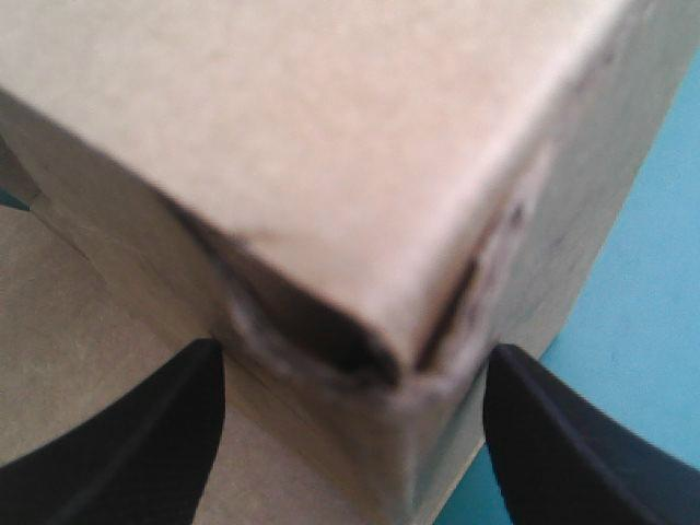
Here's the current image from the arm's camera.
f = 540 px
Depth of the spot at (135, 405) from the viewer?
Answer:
Somewhere near 8.9 cm.
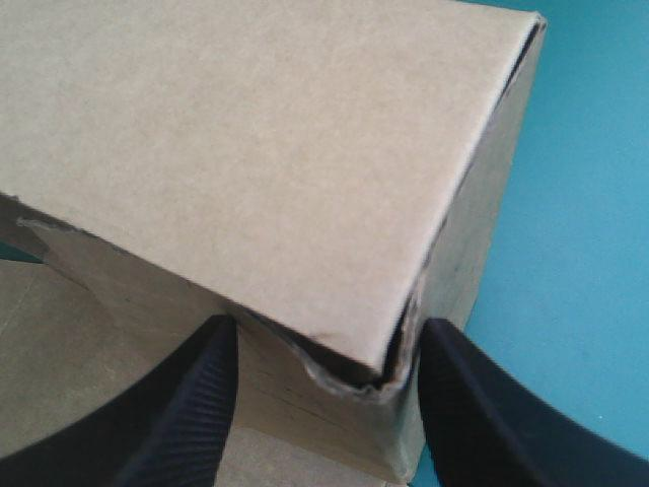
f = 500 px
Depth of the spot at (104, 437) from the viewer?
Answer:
Somewhere near 7.0 cm.
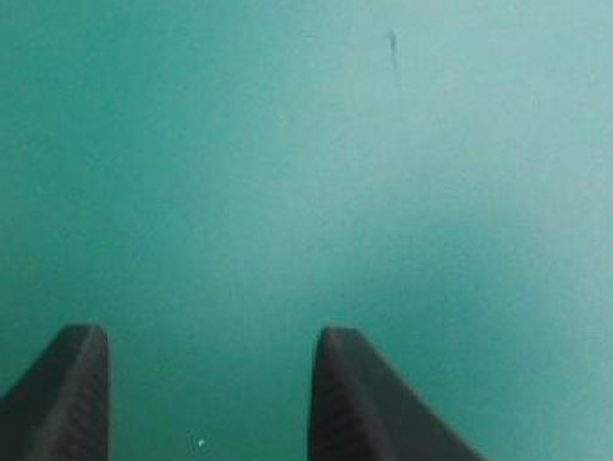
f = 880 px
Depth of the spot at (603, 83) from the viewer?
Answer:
Somewhere near 25.8 cm.
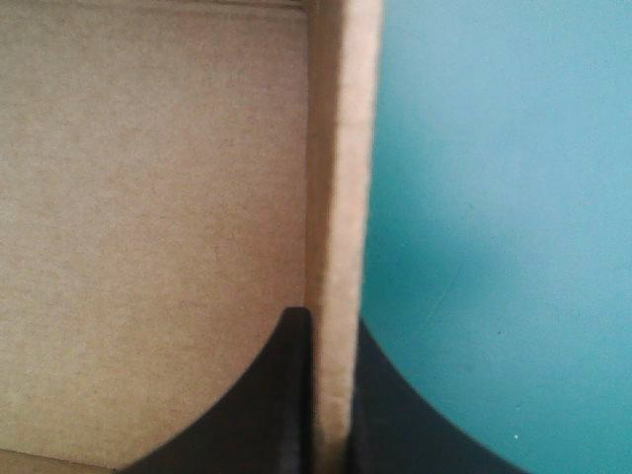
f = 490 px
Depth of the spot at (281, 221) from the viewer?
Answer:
Somewhere near 16.2 cm.
